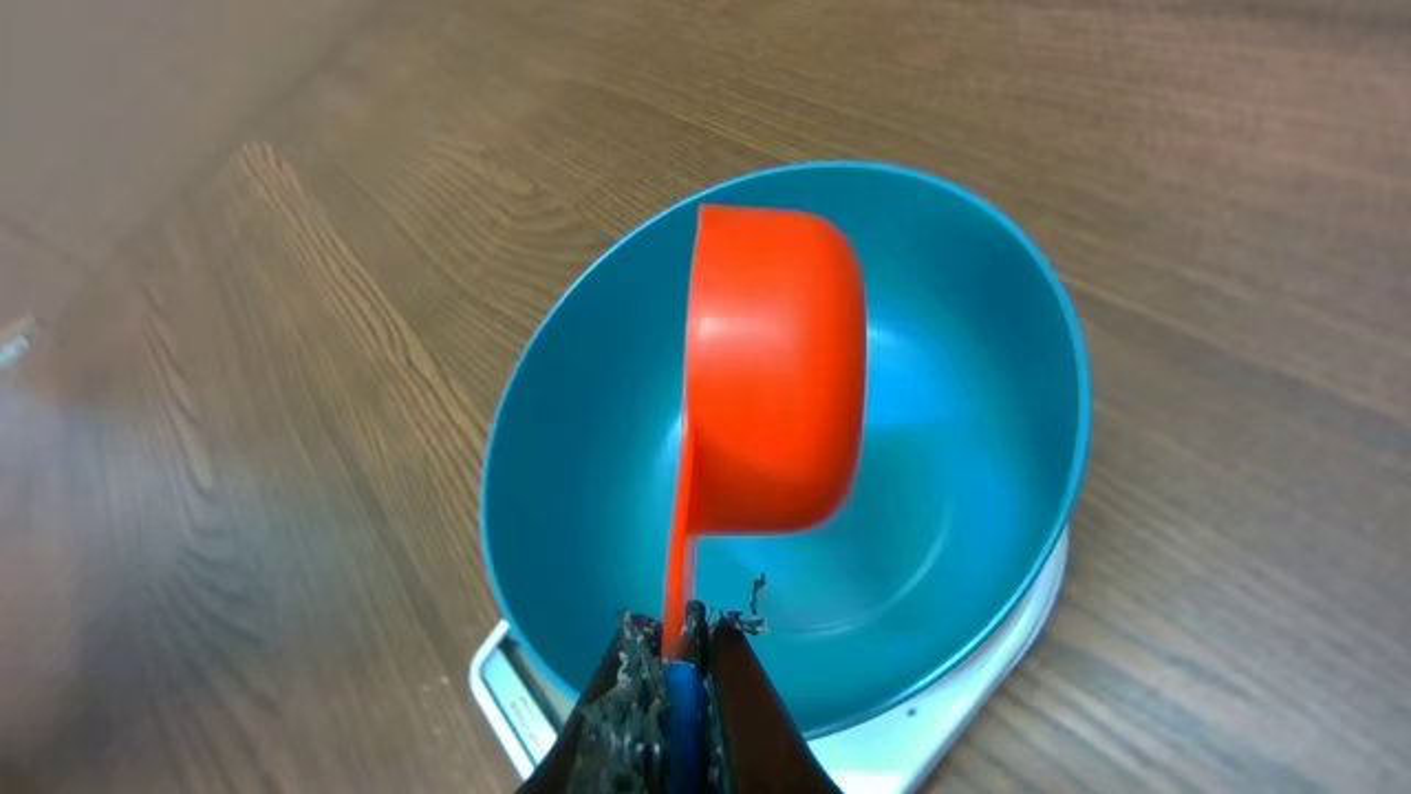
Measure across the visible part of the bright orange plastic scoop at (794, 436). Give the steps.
Physical size ≈ 2.9 cm
Edges: (685, 428), (858, 442)
Size in the image = √((858 - 685)² + (442 - 428)²) = 174 px
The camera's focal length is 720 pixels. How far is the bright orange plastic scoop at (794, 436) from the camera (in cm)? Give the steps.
Depth = focal length · physical size / size in the image = 720 · 2.9 / 174 = 12.0 cm
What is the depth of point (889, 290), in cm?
23.9
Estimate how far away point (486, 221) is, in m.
0.48
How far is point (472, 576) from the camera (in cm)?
33.3
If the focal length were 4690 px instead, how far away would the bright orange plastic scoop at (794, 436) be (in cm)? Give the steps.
Depth = focal length · physical size / size in the image = 4690 · 2.9 / 174 = 78.2 cm
